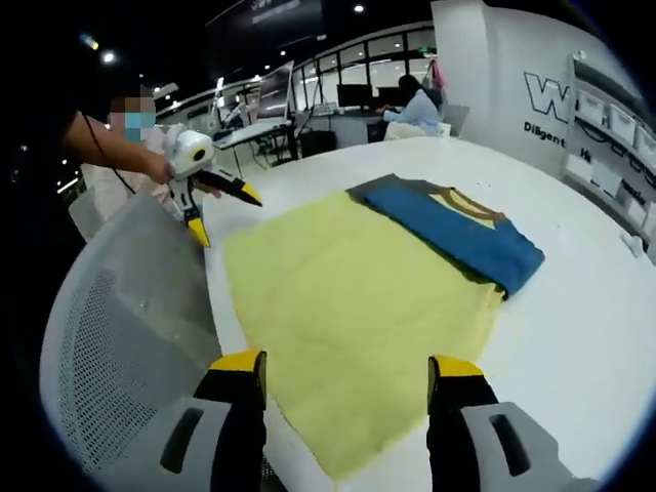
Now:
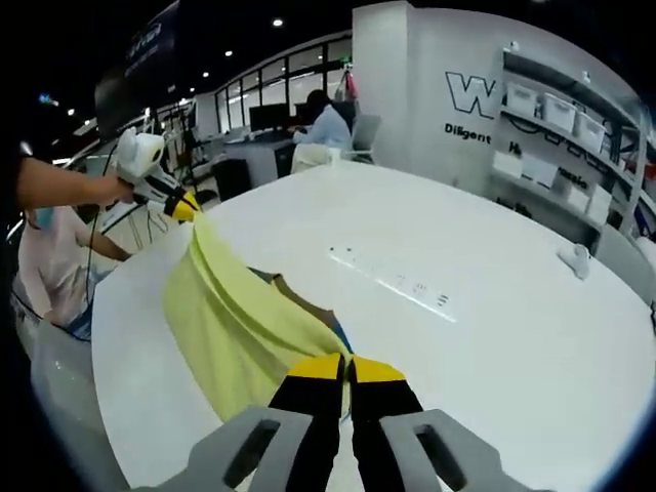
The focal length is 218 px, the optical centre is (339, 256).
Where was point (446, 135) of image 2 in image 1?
[525, 133]
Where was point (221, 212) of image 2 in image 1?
[359, 152]
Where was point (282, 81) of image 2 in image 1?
[359, 65]
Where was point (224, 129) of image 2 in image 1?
[301, 106]
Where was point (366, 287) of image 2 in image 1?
[511, 208]
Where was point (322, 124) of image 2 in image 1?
[414, 107]
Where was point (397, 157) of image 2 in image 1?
hidden
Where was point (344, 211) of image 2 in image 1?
[473, 166]
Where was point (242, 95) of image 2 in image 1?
[319, 76]
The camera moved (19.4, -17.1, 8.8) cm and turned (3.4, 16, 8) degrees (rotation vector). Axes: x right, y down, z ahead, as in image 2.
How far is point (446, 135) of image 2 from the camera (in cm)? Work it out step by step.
Match in image 1: (525, 133)
Lens distortion: too large to triangulate
Depth ≈ 188.9 cm
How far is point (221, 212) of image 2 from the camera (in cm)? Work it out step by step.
Match in image 1: (359, 152)
Lens distortion: too large to triangulate
Depth ≈ 59.1 cm
